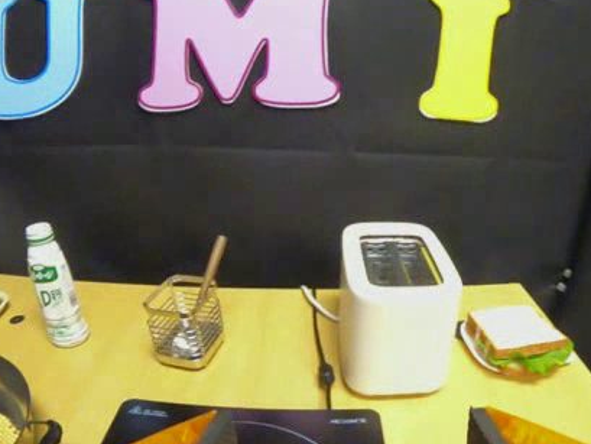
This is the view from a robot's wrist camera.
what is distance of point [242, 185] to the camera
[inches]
35.1 inches.
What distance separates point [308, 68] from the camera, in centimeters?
81.6 centimeters.
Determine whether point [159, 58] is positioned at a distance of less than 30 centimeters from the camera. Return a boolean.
False
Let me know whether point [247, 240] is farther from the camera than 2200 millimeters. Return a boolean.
False
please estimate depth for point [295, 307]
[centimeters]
76.3 centimeters.
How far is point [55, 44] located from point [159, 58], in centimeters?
23.0 centimeters.
